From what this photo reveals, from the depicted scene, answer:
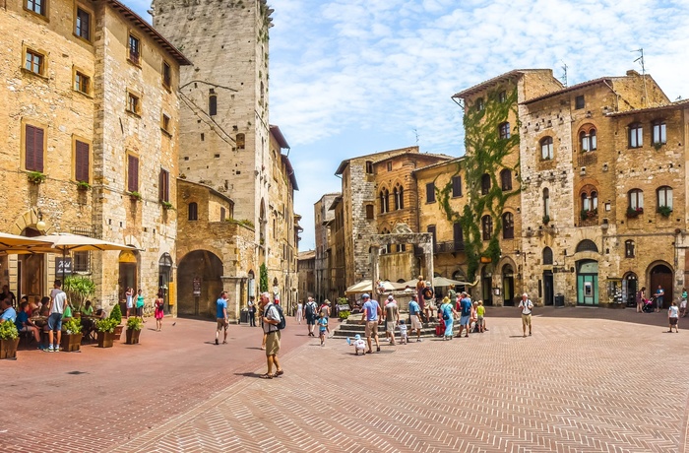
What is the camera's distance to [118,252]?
26.5 m

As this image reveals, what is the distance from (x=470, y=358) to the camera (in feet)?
53.8

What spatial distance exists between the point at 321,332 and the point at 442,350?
13.7 feet

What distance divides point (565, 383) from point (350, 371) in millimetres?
4624

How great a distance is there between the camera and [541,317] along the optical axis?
33.2m

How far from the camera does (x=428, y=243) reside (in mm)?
30250

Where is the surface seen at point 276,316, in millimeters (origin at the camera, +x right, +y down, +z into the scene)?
(-1401, 1845, 12586)

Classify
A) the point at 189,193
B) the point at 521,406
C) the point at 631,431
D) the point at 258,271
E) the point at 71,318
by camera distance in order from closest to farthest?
the point at 631,431, the point at 521,406, the point at 71,318, the point at 189,193, the point at 258,271

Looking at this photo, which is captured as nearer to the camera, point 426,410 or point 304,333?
point 426,410

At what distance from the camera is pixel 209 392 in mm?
10875

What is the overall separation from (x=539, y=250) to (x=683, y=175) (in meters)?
9.75

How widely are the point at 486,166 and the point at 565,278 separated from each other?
398 inches

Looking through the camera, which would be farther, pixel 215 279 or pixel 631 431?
pixel 215 279

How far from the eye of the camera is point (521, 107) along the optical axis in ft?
139

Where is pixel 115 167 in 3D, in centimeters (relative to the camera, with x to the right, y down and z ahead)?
(-981, -251, 2633)

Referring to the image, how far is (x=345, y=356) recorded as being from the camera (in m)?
17.1

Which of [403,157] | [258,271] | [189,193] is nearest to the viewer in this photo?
[189,193]

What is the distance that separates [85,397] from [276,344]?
3.88m

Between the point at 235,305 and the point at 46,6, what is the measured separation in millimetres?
17048

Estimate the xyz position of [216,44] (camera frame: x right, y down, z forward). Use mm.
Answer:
(-8461, -11962, 40469)

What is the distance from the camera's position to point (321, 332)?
20.6 metres

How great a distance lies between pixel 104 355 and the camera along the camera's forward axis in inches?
609
